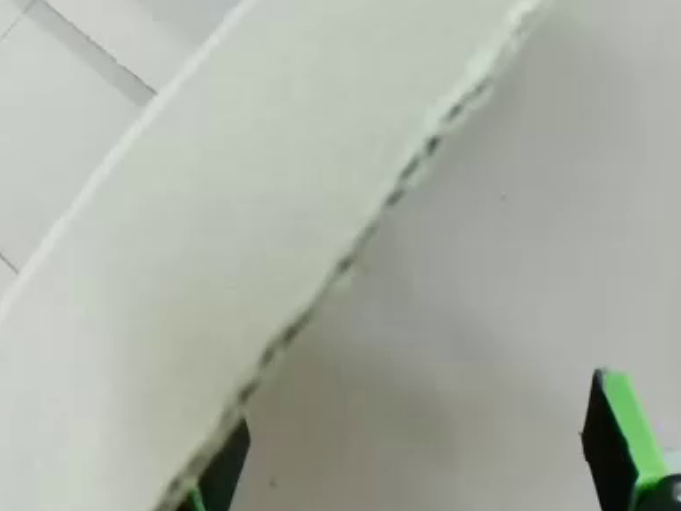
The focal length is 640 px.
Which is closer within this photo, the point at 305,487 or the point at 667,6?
the point at 305,487

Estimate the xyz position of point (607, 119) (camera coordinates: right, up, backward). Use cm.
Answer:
(12.3, 6.2, -27.0)

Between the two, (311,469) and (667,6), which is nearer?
(311,469)

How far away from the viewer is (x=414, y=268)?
0.260 m

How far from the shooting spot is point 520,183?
265 millimetres

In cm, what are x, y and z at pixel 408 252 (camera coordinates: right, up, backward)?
(2.8, 0.1, -26.0)

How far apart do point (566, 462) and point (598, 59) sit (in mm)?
186

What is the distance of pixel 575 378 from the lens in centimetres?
25.9

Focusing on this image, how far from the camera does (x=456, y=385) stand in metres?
0.257

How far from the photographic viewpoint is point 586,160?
0.878 feet

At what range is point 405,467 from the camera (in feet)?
0.830

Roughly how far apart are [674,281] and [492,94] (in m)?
0.122

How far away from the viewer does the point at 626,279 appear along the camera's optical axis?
264 millimetres

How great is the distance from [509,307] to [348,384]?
7.5 centimetres

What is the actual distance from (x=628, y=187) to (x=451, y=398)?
12.5cm

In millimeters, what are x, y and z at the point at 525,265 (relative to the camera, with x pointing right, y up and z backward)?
(79, -5, -262)

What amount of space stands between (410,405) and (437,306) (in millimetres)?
43

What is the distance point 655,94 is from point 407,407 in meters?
0.188

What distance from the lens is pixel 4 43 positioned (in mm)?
257

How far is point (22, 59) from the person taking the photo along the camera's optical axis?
257 millimetres
